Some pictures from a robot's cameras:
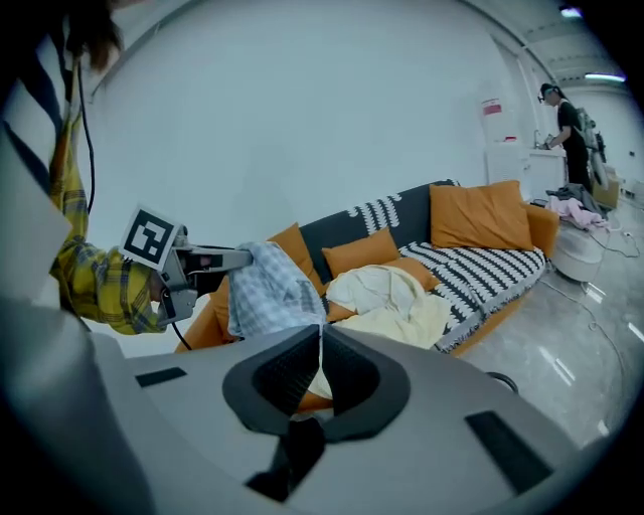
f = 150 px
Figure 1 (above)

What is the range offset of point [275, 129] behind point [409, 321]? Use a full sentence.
Point [275, 129] sits deeper in the scene than point [409, 321], by 24.6cm.
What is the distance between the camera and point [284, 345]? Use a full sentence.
The depth of point [284, 345] is 7.4cm.
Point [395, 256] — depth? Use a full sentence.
The camera is separated from point [395, 256] by 69.1cm.
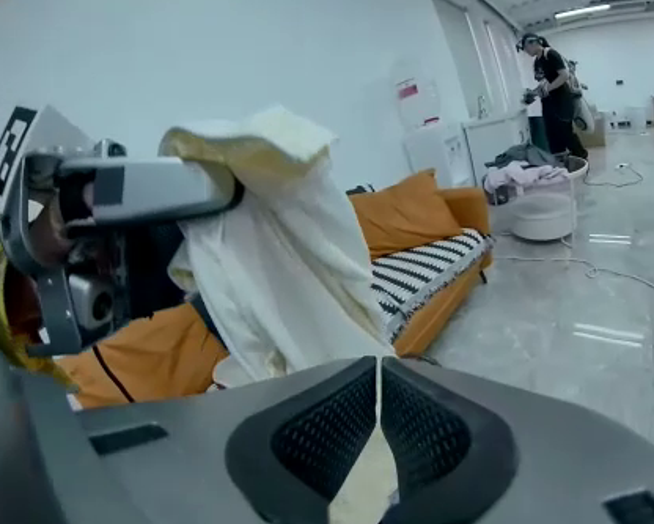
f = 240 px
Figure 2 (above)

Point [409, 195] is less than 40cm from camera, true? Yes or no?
No
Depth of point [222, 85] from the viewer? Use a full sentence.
The depth of point [222, 85] is 87.9cm.
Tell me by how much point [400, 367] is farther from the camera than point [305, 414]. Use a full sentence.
Along the viewing axis, point [400, 367] lies beyond point [305, 414] by 2.4cm.
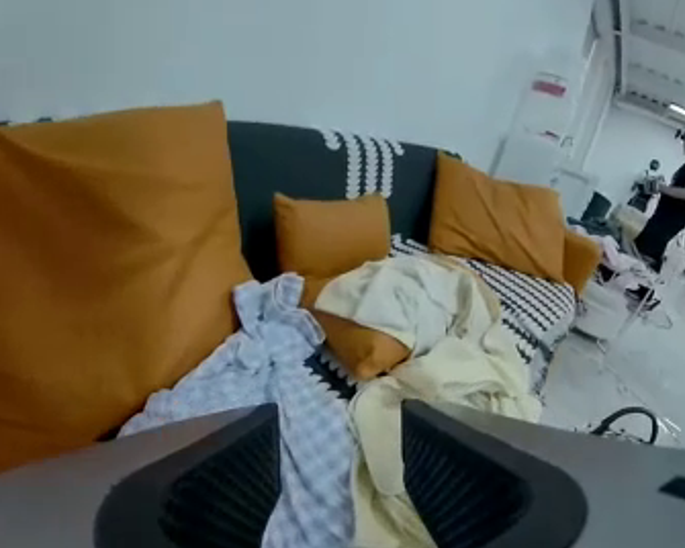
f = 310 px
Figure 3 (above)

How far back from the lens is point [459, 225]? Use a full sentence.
Point [459, 225] lies at roughly 89.5cm from the camera.
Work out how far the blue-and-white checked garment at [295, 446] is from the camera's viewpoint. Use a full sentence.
The blue-and-white checked garment at [295, 446] sits 29.7cm from the camera.
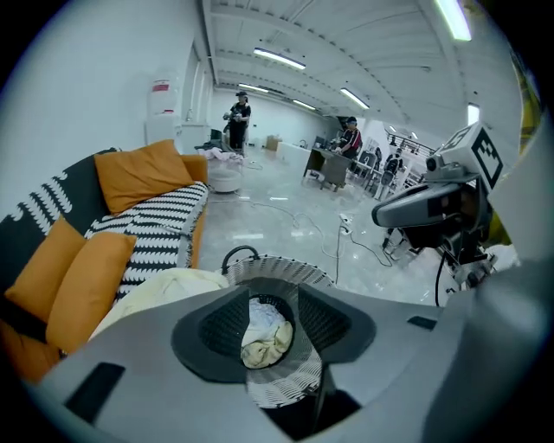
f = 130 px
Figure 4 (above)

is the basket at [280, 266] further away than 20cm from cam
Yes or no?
Yes
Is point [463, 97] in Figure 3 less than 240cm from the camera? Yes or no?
Yes
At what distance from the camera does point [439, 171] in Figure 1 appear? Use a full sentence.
The camera sees point [439, 171] in Figure 1 at a depth of 74.3cm.
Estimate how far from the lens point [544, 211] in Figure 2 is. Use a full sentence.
Point [544, 211] in Figure 2 lies at roughly 96.8cm from the camera.
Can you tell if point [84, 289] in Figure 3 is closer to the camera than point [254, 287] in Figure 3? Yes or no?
Yes
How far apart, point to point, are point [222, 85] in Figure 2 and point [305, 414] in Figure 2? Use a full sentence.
The 3D distance between point [222, 85] in Figure 2 and point [305, 414] in Figure 2 comes to 123.0cm.
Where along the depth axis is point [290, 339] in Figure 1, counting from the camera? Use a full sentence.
The photo places point [290, 339] in Figure 1 at a depth of 8.1cm.
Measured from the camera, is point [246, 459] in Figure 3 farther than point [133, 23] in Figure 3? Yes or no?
No
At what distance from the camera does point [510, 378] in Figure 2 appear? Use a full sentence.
Point [510, 378] in Figure 2 is at a depth of 60.9cm.
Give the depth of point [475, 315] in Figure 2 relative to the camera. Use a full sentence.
Point [475, 315] in Figure 2 is at a depth of 91.5cm.
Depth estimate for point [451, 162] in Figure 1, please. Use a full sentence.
Point [451, 162] in Figure 1 is at a depth of 72.4cm.
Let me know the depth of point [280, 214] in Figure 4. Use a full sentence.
Looking through the camera, point [280, 214] in Figure 4 is about 140.6cm away.
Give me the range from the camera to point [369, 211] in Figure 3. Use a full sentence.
Point [369, 211] in Figure 3 appears at a camera distance of 68.6cm.
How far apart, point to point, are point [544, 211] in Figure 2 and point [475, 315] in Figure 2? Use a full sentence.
As the crow flies, point [544, 211] in Figure 2 to point [475, 315] in Figure 2 is 77.8cm.
